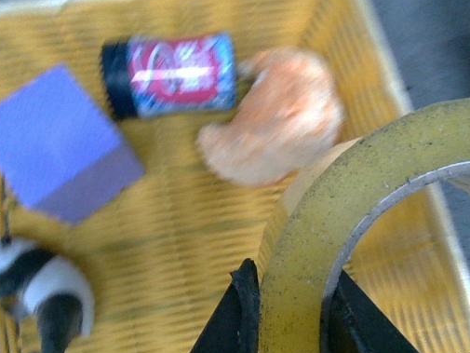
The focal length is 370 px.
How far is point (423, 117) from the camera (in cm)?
8.4
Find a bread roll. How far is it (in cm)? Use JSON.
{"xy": [277, 117], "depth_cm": 20.8}
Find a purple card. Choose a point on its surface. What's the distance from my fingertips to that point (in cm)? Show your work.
Where the fingertips would meet: pixel (291, 273), depth: about 10.2 cm
Purple card: pixel (49, 143), depth: about 18.3 cm
Ahead = object depth - fingertip depth = 18.3 - 10.2 = 8.1 cm
Right of the fingertips: about -11.2 cm
Down from the fingertips: about -4.9 cm
Straight-line distance = sqrt(ahead^2 + right^2 + down^2) = sqrt(8.1^2 + (-11.2)^2 + (-4.9)^2) = 14.7 cm
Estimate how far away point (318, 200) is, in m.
0.09
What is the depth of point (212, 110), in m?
0.25
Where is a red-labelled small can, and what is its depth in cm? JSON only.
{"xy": [171, 74], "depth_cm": 21.8}
